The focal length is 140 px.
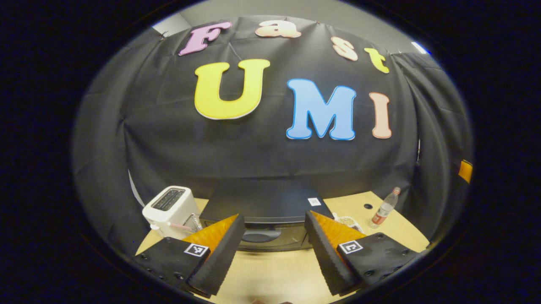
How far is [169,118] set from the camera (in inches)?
19.75

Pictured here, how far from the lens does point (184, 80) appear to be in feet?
1.527

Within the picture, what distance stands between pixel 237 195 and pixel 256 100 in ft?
1.394

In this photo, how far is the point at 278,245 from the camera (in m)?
0.332

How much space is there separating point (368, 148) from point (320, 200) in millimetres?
498

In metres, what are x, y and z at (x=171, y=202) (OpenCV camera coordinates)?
(-0.348, 0.187, 0.352)

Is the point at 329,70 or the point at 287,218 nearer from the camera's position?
the point at 287,218

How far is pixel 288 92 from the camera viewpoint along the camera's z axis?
524mm

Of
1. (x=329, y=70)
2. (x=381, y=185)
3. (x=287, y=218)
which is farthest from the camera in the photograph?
(x=381, y=185)

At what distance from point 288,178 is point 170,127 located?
65.3cm

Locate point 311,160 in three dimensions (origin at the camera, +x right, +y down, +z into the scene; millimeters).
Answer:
(192, 28, 617)

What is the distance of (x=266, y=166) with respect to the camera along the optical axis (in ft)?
2.023

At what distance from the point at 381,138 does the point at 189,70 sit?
114.4cm

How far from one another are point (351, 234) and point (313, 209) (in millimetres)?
266

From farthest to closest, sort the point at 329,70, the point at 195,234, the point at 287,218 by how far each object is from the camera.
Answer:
the point at 329,70 → the point at 287,218 → the point at 195,234

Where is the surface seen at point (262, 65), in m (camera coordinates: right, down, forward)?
(-0.036, -0.459, 0.481)

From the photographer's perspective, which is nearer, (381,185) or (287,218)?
(287,218)

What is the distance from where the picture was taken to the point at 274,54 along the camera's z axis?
0.468 m

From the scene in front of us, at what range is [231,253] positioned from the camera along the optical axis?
8.7 cm

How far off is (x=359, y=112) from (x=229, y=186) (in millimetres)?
724

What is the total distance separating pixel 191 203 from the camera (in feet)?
1.342

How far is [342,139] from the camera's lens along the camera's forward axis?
59.1 centimetres

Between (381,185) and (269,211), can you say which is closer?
(269,211)
